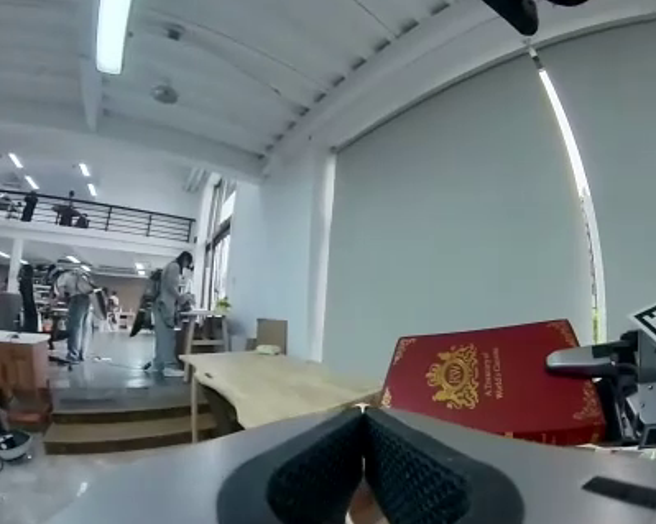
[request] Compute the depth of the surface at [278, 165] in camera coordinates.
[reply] 108.1 in
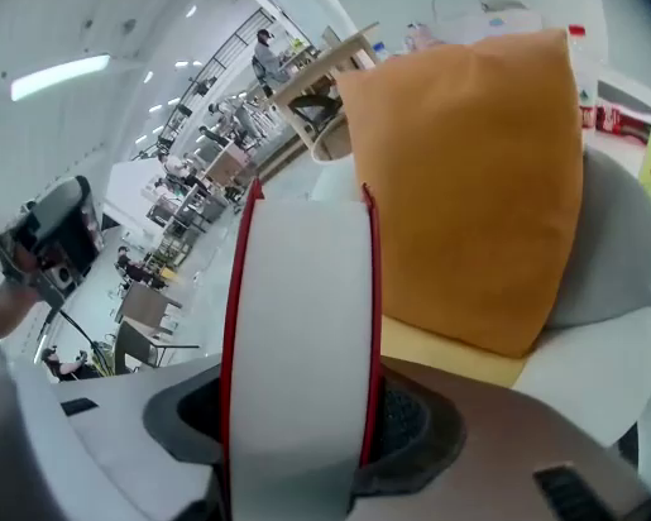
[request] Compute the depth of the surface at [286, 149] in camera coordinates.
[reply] 102.4 in
